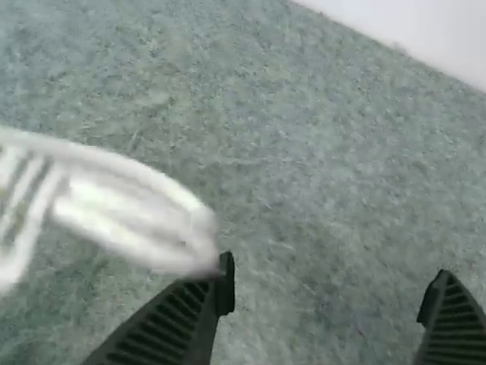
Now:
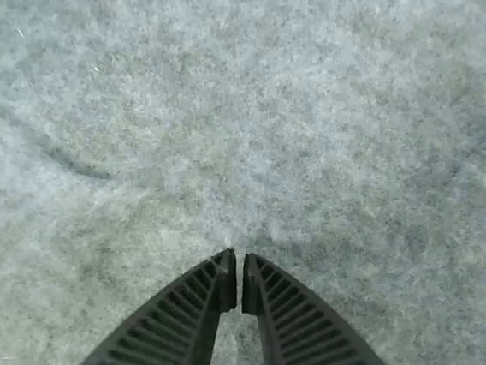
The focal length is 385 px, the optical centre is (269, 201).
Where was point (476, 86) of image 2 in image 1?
out of view
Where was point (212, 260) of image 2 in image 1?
moved
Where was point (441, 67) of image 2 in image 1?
out of view
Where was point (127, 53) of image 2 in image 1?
out of view
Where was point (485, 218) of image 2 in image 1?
out of view
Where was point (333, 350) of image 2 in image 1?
on the gripper
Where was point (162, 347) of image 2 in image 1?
on the gripper
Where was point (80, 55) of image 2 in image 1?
out of view
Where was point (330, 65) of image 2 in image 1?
out of view
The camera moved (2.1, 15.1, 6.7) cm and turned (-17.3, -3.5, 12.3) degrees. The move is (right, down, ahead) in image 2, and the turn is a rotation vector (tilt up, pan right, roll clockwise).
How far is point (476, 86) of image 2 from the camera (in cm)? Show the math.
In image 1: out of view, so can't triangulate
Depth by eye ≈ 15.0 cm
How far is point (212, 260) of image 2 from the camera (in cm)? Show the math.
In image 1: it moved, so can't triangulate
Depth by eye ≈ 12.2 cm
